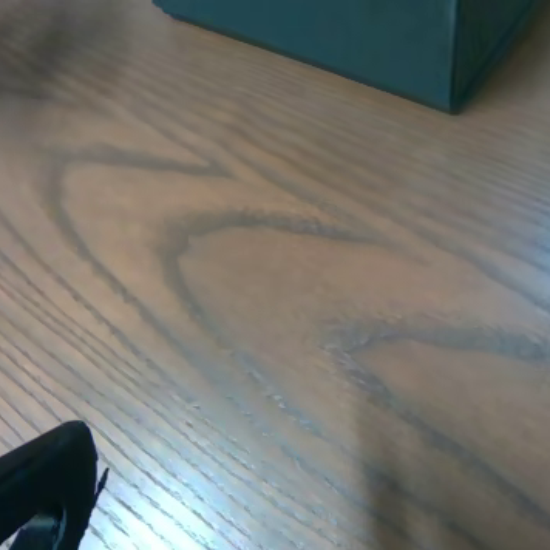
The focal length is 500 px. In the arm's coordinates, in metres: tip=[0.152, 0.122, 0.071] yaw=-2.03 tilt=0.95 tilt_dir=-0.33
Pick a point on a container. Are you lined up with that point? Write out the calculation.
Container: at (368, 31)
Going straight down, the gripper lands at: (374, 503)
Offset right in the image ≈ 0.008 m
Offset up in the image ≈ 0.189 m
Image right, in the arm's axes = (cos(yaw), sin(yaw)) = (cos(-2.03), sin(-2.03)) = (-0.443, -0.896)
Image up, in the arm's axes = (-sin(yaw), cos(yaw)) = (0.896, -0.443)
Move = offset right * image right + offset up * image up = 0.008 * (-0.443, -0.896) + 0.189 * (0.896, -0.443) = (0.166, -0.091) m
Goal = tip + move = (0.152, 0.122) + (0.166, -0.091) = (0.318, 0.031) m
Length of the move = sqrt(0.166^2 + (-0.091)^2) = 0.189 m
Lined up (within 0.02 m)? 0.189 >= 0.02, so no
